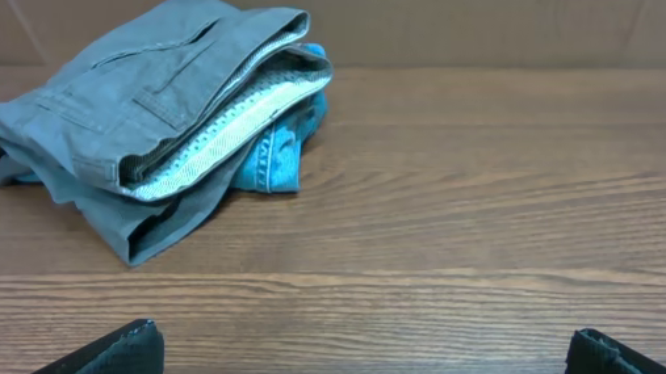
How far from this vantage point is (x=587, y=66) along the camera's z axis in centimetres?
59.5

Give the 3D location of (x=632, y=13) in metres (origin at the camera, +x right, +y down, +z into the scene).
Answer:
(0.407, -0.236, 0.546)

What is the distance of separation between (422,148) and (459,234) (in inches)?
4.99

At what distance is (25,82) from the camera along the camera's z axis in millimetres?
600

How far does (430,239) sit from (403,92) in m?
0.263

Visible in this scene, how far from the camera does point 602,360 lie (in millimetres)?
78

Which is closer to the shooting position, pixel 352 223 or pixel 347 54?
pixel 352 223

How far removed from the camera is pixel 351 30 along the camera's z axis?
0.581 metres

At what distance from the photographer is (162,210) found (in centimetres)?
32.6

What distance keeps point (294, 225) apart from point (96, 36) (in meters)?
0.449

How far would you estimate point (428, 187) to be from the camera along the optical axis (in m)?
0.388

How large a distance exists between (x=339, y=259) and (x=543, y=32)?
46.1cm

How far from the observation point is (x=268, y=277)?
314mm

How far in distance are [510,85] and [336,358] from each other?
0.444m

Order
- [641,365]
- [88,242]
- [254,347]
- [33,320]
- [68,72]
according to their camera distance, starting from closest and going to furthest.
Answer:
[641,365], [254,347], [33,320], [88,242], [68,72]

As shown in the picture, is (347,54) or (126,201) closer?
(126,201)

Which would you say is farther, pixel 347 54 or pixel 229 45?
pixel 347 54

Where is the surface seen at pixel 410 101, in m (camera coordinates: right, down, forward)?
(0.096, -0.105, 0.522)

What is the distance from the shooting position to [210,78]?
352mm

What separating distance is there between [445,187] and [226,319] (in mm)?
220

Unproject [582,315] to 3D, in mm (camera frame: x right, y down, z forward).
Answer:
(169, 87, 272)

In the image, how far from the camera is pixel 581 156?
41.7cm

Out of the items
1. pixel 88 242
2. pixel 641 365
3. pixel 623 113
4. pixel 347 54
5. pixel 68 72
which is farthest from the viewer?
pixel 347 54
